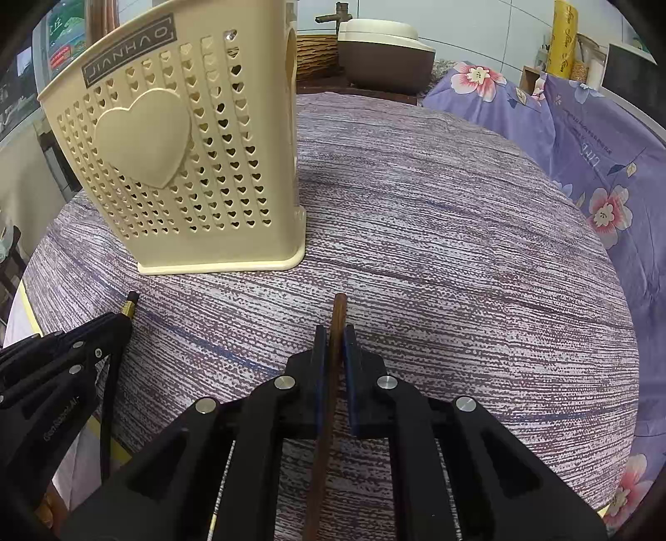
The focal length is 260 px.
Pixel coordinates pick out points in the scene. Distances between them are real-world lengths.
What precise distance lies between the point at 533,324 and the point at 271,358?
16.4 cm

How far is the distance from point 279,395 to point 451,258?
14.3 centimetres

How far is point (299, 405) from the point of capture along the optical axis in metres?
0.069

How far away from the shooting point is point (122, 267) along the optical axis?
0.516ft

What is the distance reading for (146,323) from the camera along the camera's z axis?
130 mm

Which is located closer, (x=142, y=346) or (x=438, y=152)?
(x=142, y=346)

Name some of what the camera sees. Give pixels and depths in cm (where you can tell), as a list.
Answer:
- brown wooden chopstick (338, 310): 13.5 cm
- floral purple cloth (583, 146)

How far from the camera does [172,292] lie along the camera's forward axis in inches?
5.72

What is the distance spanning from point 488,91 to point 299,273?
1.993 feet

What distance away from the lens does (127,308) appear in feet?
0.427

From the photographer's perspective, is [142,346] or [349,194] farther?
[349,194]

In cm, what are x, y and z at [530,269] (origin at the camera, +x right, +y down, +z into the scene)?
(15.2, 0.0, 15.6)

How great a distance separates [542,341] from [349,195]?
0.183 metres

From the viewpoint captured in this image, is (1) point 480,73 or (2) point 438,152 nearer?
(2) point 438,152

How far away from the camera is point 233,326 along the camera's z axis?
0.435ft

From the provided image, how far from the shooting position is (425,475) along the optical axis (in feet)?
0.130

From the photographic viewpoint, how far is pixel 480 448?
0.044 meters

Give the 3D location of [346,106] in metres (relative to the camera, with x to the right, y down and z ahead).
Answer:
(0.021, -0.273, 0.371)
